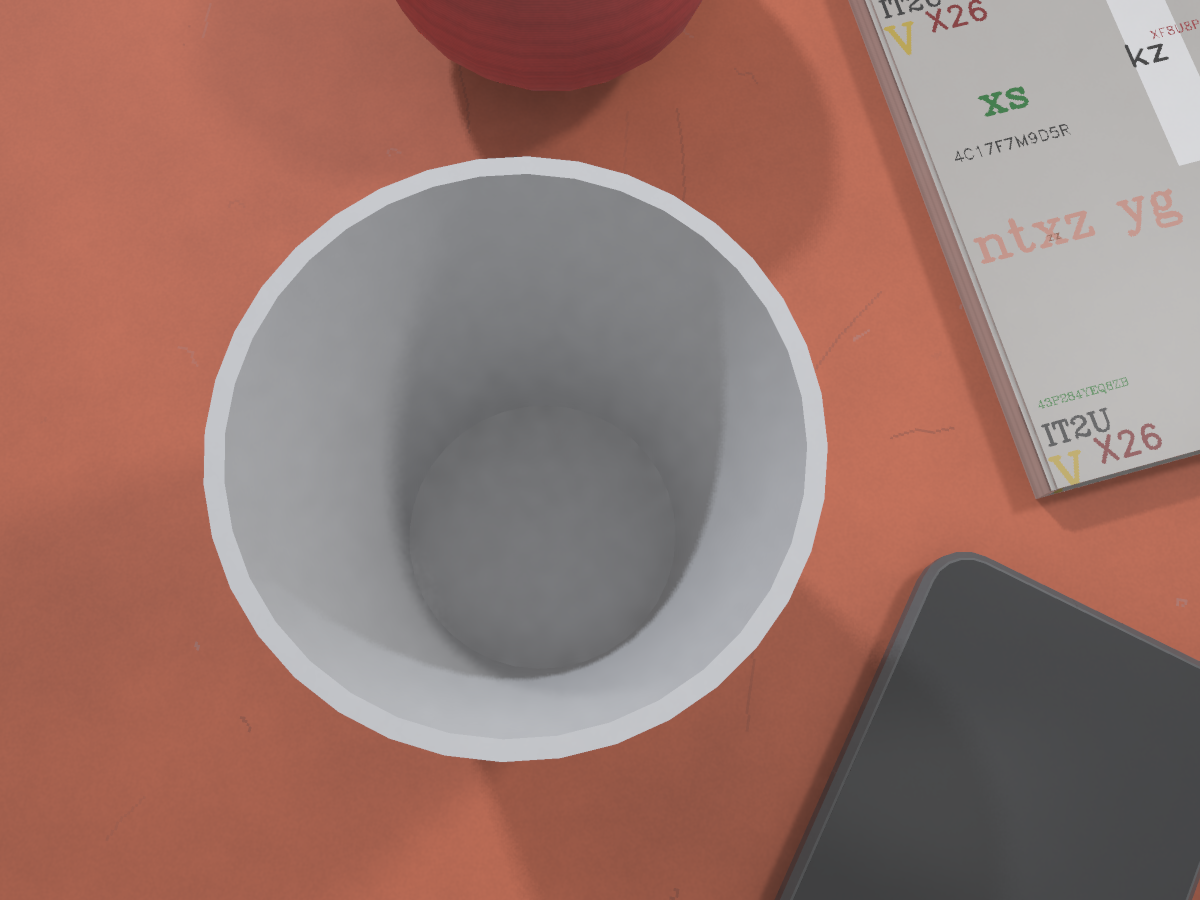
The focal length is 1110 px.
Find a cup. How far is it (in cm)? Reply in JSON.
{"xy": [515, 459], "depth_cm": 24.6}
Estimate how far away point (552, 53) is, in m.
0.231
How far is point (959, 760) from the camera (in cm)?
22.6
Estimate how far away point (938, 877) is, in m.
0.221
